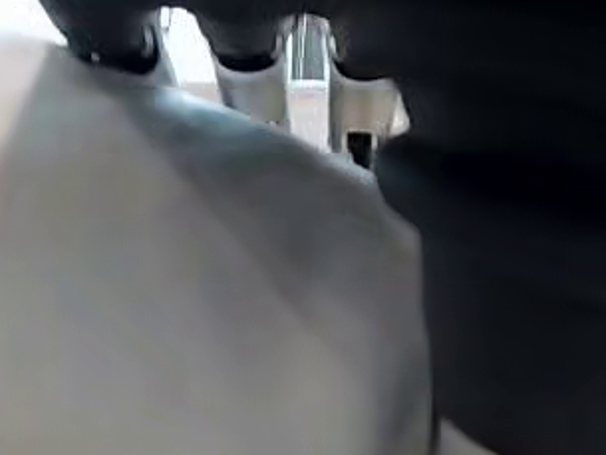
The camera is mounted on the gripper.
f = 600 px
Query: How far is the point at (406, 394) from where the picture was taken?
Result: Roughly 9.4 centimeters.
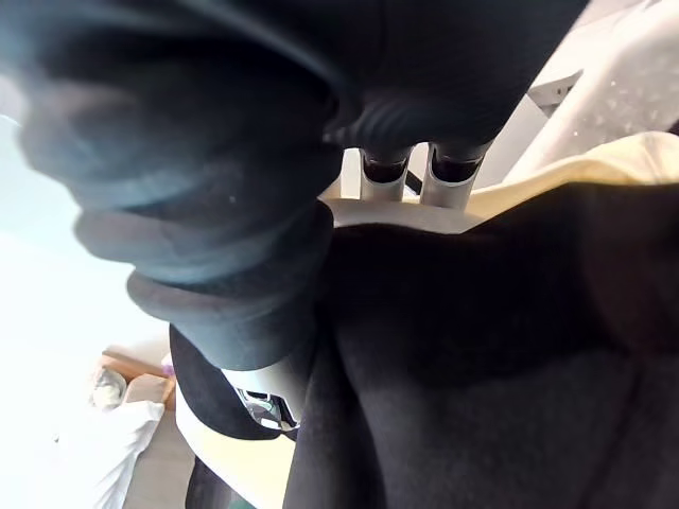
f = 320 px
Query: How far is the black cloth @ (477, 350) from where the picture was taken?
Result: Roughly 9.5 centimeters.
